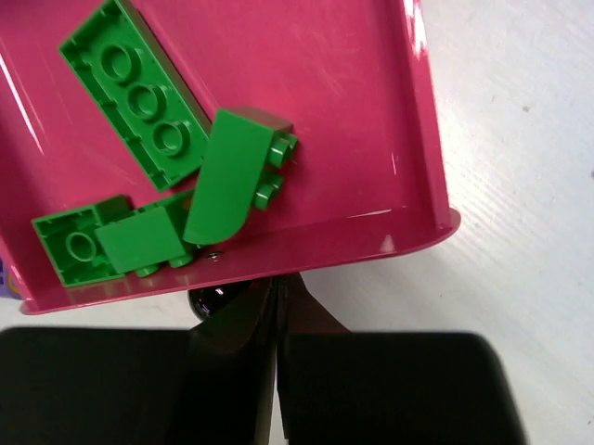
**Question:** I need the actual distance from point [564, 368] to point [47, 236], not the on-screen one. No need to be exact.
**Answer:** Estimated: 291 mm.

**Question:** How far is it from point [52, 267] over to point [261, 236]? No need to be exact.
**Answer:** I'd say 95 mm.

**Question:** How far does point [23, 105] sit from point [132, 285]? No need to be exact.
**Answer:** They're about 100 mm apart.

**Question:** In terms of depth, which comes first from the camera: point [564, 368] or point [47, 236]?
**Answer:** That's point [47, 236].

**Question:** Distance of point [261, 236] from the lens? No need to be exact.
**Answer:** I'd estimate 158 mm.

**Question:** From the camera's point of view, is point [132, 285] or point [231, 315] farther away?
**Answer:** Point [132, 285] is deeper.

**Question:** Tell me if point [52, 267] is beyond 330 mm from the camera. Yes or no?
**Answer:** No.

**Question:** I'd like the distance from the camera to point [23, 105]. No need to be exact.
**Answer:** Estimated at 163 mm.

